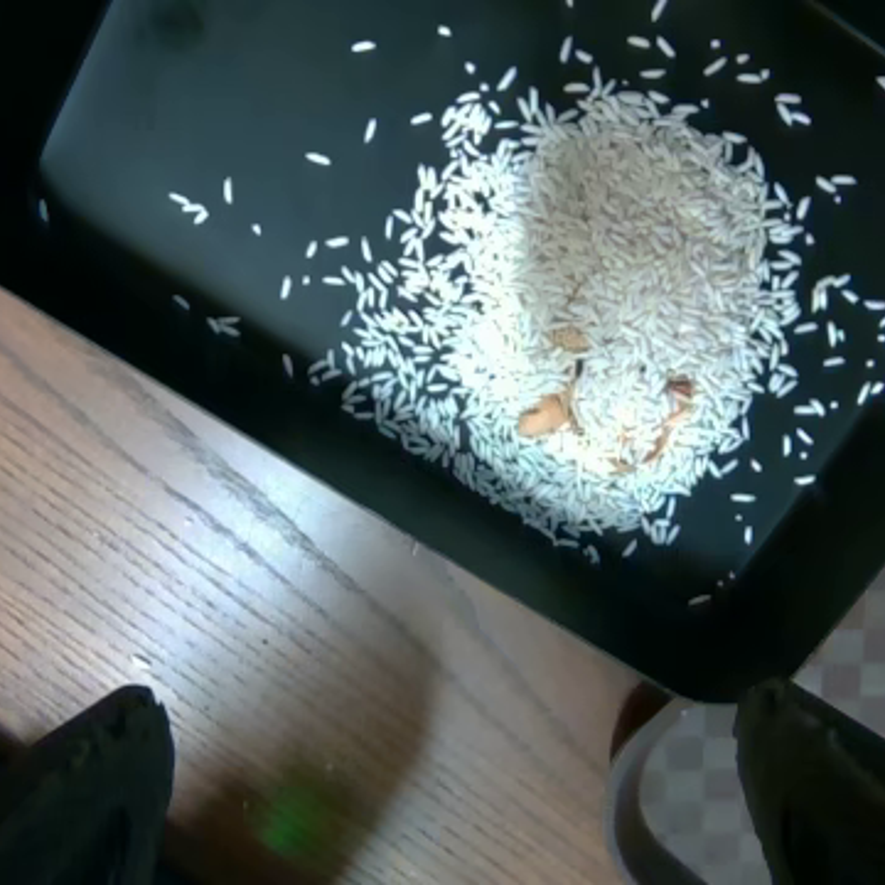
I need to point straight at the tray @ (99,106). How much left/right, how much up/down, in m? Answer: Left 0.10 metres, then up 0.06 metres
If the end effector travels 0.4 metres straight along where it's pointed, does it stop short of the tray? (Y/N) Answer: N
